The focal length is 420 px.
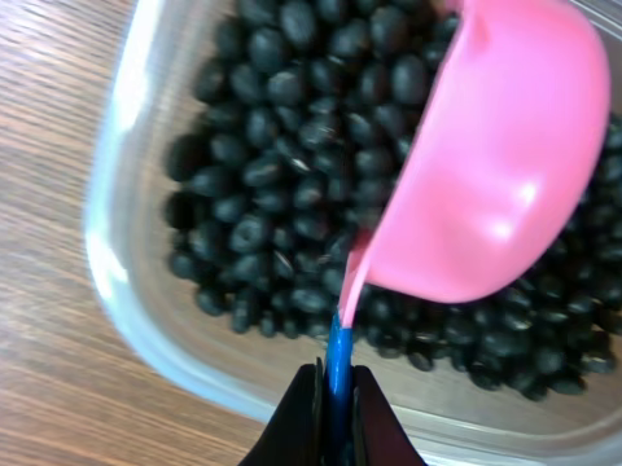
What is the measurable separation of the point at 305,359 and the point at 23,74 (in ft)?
0.486

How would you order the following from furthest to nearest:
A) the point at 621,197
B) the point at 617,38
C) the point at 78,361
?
the point at 78,361 > the point at 617,38 > the point at 621,197

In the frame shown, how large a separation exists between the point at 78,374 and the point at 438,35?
7.28 inches

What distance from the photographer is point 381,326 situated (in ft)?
0.424

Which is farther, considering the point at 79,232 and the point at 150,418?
the point at 150,418

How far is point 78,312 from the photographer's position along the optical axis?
17.2cm

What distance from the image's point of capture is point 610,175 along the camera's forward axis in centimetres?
11.7

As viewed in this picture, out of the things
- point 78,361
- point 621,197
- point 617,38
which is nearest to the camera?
point 621,197

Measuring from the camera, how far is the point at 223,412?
0.186 metres

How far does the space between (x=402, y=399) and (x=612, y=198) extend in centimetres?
11.9

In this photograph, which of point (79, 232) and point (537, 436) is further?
point (537, 436)

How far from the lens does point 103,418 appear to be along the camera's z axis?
18.5 centimetres

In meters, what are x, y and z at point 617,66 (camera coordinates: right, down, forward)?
(0.116, -0.063, 0.151)

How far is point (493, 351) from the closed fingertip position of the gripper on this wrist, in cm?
6.0

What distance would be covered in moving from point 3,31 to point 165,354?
12.6 cm

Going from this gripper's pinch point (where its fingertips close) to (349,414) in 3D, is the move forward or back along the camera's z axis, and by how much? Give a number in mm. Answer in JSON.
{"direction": "back", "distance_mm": 17}

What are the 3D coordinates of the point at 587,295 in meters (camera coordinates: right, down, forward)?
(0.085, 0.019, 0.123)

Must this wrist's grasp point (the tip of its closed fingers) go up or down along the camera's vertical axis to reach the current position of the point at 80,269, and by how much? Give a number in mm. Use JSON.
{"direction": "up", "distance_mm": 20}

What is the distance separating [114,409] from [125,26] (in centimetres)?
15.3

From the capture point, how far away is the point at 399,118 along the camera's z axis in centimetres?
10.9

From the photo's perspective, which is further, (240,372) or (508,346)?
(240,372)

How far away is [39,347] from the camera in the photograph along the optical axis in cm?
17.6

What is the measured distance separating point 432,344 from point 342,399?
0.061 meters

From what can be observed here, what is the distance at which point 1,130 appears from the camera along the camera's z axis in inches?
6.05

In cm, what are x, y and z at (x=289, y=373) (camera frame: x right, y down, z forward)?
(-0.9, 6.0, 18.1)

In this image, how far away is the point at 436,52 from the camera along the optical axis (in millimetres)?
106

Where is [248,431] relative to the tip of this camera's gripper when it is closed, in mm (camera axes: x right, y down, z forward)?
(-33, 54, 94)
